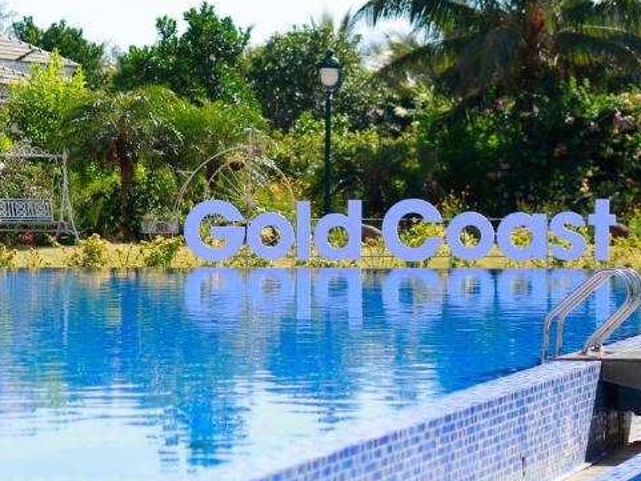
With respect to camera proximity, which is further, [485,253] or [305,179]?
[305,179]

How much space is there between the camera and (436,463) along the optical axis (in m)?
6.98

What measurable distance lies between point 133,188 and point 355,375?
57.0ft

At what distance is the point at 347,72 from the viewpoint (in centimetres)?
4176

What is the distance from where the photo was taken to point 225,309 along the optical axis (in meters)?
16.3

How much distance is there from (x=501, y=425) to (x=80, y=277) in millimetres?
14335

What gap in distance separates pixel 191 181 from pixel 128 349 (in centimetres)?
1503

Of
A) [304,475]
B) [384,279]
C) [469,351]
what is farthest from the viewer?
[384,279]

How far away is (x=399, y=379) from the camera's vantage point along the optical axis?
424 inches

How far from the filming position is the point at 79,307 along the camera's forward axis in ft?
55.3

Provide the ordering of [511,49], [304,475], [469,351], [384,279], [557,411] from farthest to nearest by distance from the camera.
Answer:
1. [511,49]
2. [384,279]
3. [469,351]
4. [557,411]
5. [304,475]

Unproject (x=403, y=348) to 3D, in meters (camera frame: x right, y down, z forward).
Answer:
(0.65, 0.85, 12.58)

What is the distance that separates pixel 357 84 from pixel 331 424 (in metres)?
33.0

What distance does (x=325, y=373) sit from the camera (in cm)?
1105

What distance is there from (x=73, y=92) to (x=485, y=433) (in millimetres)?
27546

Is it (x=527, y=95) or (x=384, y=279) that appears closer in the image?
(x=384, y=279)

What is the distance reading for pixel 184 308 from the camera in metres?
16.6

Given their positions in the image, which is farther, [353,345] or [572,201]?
[572,201]

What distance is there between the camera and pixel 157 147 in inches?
1110

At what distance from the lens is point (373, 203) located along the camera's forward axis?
29861 millimetres

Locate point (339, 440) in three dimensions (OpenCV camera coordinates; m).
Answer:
(0.07, 0.77, 6.17)

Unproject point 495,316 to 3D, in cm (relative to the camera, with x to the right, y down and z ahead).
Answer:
(168, 73, 1526)

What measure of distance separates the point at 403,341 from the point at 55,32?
4681 cm
